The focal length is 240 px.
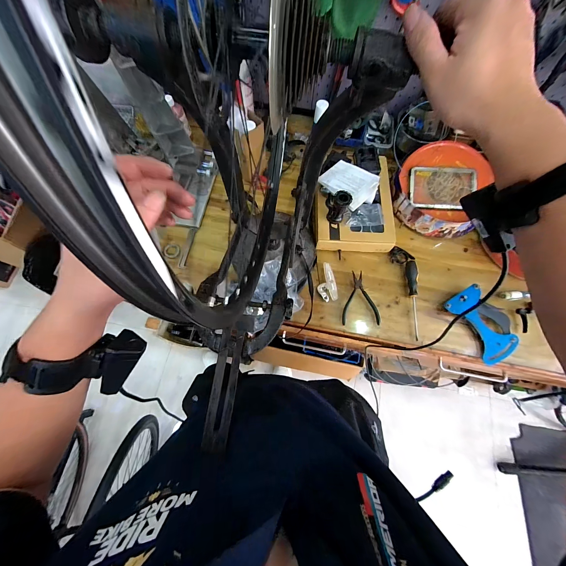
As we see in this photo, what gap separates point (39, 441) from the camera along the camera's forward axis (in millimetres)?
238

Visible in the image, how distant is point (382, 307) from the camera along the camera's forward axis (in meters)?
0.69

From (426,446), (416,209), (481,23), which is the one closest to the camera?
(481,23)

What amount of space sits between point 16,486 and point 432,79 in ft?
1.76

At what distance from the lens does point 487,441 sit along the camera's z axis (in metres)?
1.35

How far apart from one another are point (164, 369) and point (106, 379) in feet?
4.18

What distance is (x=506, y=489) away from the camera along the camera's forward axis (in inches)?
49.81

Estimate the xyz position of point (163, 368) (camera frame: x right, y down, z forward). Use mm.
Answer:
(-673, 482, 1369)

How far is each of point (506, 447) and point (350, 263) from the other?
5.036 feet

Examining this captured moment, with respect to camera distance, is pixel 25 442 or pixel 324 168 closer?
pixel 25 442

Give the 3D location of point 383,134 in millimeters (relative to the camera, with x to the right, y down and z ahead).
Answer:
(356, -523, 859)

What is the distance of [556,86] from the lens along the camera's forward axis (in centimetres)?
66.1

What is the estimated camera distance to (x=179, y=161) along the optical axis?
694mm

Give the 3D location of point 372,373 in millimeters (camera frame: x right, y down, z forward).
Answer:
(386, 391, 1051)

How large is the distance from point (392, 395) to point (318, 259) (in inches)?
41.75

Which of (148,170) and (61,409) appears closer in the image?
(148,170)

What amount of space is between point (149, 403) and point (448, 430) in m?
1.70

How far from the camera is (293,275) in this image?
26.15 inches

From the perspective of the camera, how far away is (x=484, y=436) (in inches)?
53.24

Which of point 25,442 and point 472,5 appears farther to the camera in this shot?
point 25,442

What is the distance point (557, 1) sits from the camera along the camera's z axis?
19.79 inches

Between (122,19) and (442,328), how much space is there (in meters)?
0.83

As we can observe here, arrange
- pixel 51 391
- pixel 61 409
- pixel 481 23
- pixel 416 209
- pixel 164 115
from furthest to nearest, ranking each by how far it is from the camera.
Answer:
pixel 416 209, pixel 164 115, pixel 61 409, pixel 51 391, pixel 481 23
